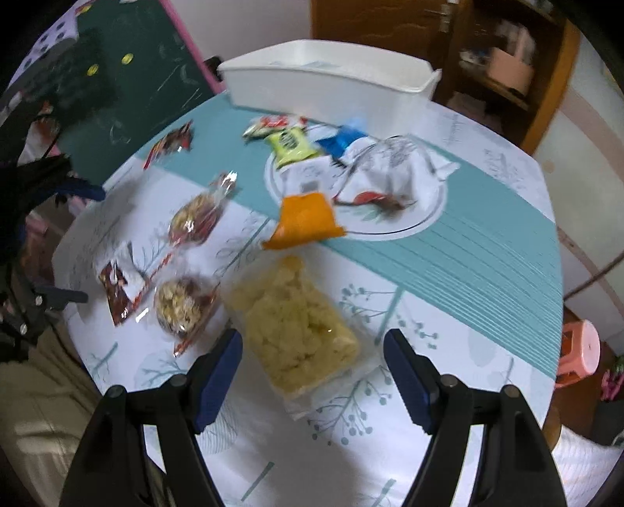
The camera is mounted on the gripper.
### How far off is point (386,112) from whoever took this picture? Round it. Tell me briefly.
Point (386,112) has a depth from the camera of 22 centimetres.

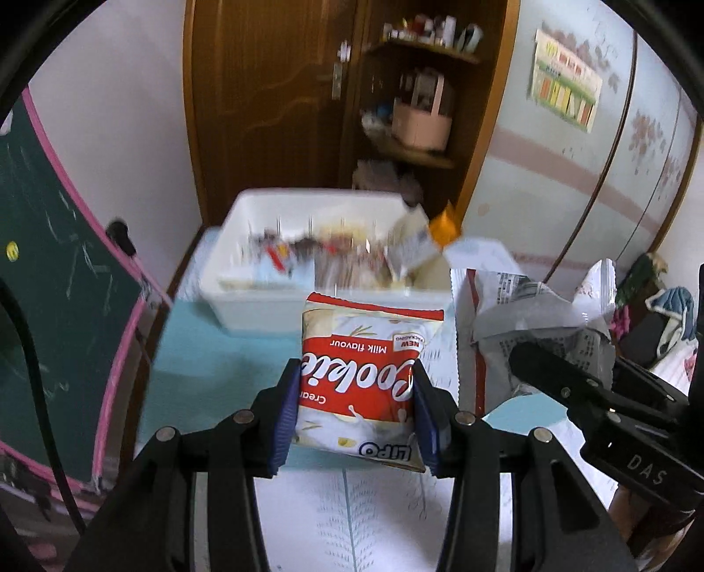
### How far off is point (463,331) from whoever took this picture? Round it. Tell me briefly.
Point (463,331) has a depth from the camera of 15 centimetres.

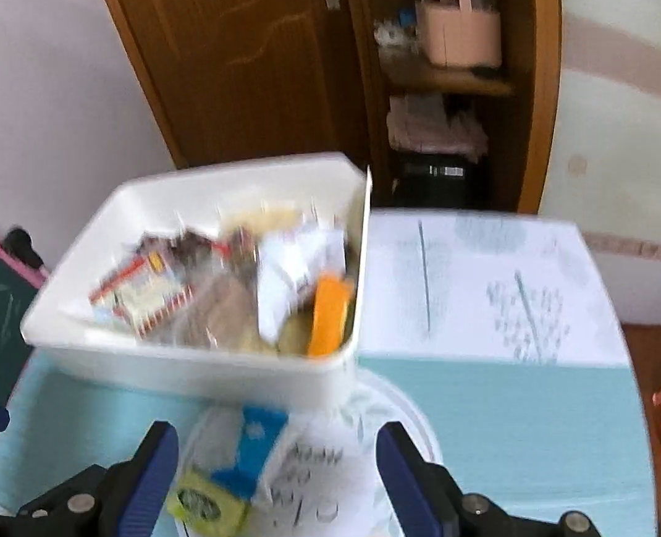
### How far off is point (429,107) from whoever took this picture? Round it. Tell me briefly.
Point (429,107) has a depth from the camera of 111 centimetres.

